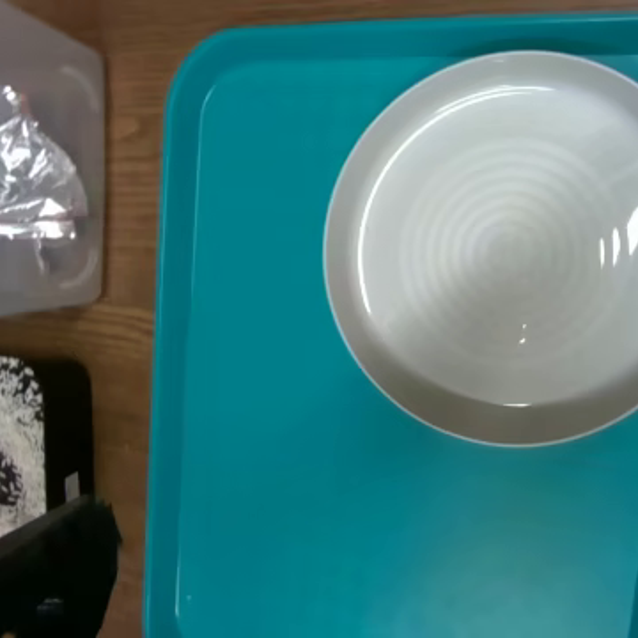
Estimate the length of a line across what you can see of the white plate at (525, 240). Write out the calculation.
True size: about 18.9 cm
Edges: (523, 52), (523, 443)
Size in pixels = 443 - 52 = 391 px
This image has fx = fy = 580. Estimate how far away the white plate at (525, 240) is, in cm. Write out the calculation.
Depth = focal length * true size / size in pixels = 580 * 18.9 / 391 = 28.0 cm
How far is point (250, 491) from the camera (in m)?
0.357
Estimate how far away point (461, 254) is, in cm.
29.8
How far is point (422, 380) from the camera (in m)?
0.304
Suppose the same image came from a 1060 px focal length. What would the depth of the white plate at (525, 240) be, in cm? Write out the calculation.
Depth = focal length * true size / size in pixels = 1060 * 18.9 / 391 = 51.2 cm
